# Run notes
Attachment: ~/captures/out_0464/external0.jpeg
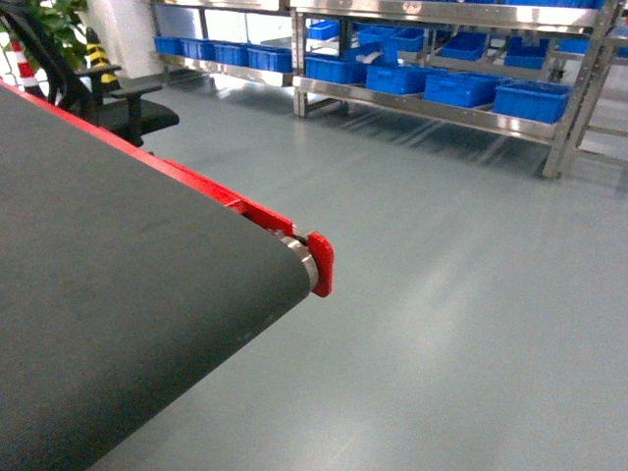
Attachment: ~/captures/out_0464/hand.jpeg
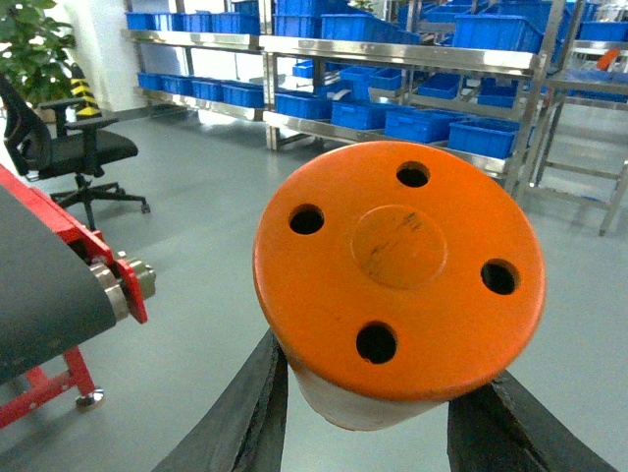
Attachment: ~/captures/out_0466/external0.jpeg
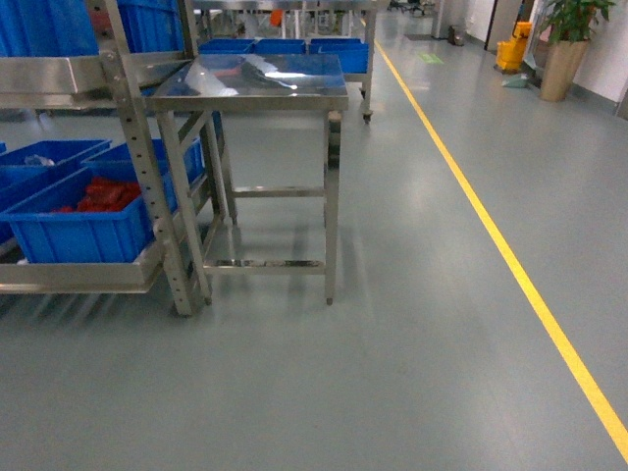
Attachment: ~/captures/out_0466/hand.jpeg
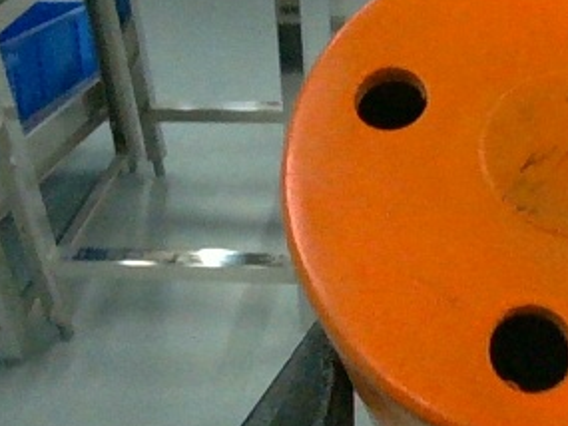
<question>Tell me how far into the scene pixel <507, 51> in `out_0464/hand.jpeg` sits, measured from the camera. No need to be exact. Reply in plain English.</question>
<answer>The distance between the lens and pixel <507, 51> in `out_0464/hand.jpeg` is 199 centimeters.</answer>
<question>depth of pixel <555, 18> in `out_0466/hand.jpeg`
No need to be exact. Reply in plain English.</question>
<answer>From the lens, pixel <555, 18> in `out_0466/hand.jpeg` is about 6 centimeters away.</answer>
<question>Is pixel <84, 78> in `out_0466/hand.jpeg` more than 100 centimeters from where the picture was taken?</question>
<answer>yes</answer>
